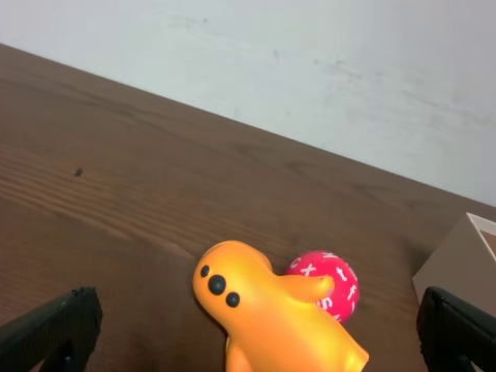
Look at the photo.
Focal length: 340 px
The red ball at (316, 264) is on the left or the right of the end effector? right
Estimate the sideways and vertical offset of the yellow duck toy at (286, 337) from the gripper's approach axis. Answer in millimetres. 22 mm to the right, then 111 mm down
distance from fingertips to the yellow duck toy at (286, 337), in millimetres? about 139 mm
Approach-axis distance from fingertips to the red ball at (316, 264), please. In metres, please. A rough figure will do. about 0.15 m
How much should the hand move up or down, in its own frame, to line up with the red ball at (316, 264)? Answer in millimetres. 106 mm down
